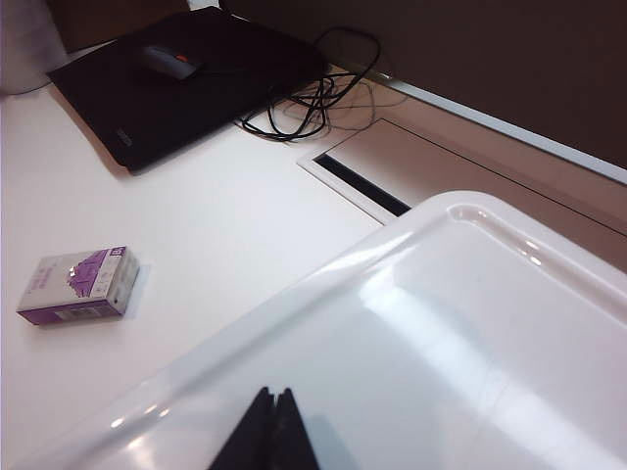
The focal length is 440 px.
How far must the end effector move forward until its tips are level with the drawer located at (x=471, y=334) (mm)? About 122 millimetres
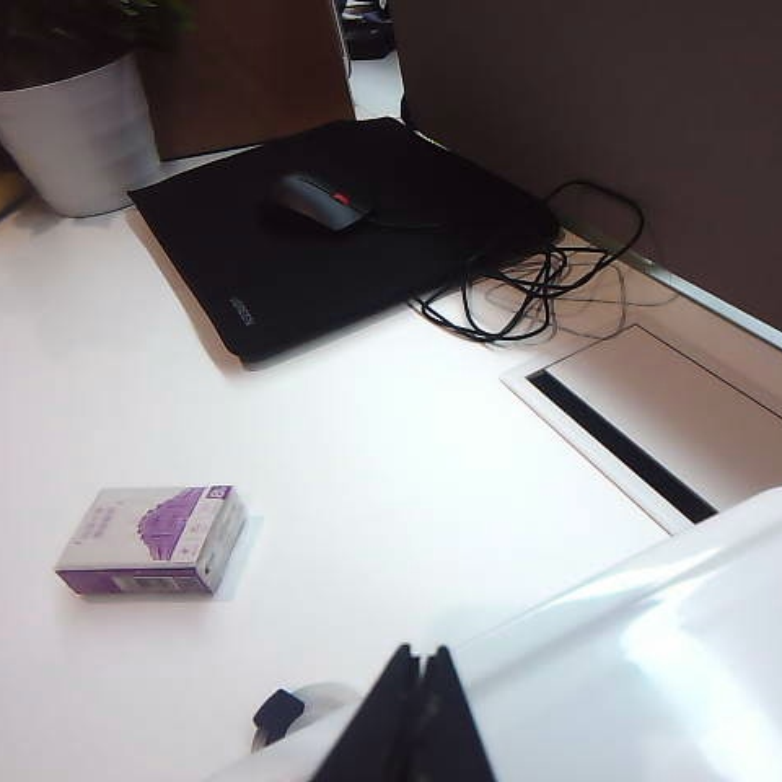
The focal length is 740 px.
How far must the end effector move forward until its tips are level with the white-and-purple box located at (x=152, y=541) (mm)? About 209 millimetres
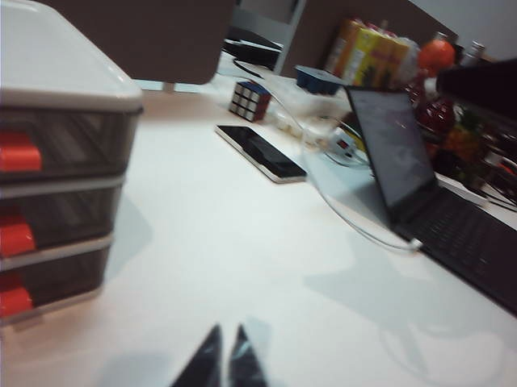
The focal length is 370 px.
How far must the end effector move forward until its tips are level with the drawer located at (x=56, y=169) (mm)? About 113 millimetres
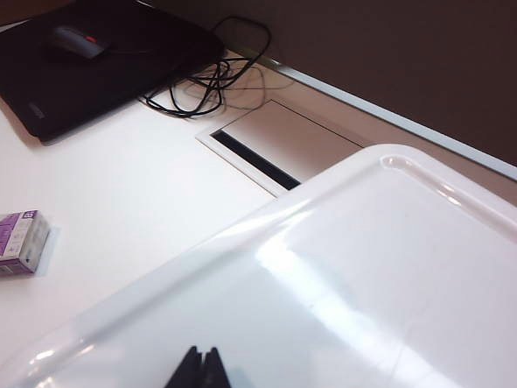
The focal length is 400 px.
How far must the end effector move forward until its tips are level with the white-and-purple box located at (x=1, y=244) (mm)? About 200 millimetres
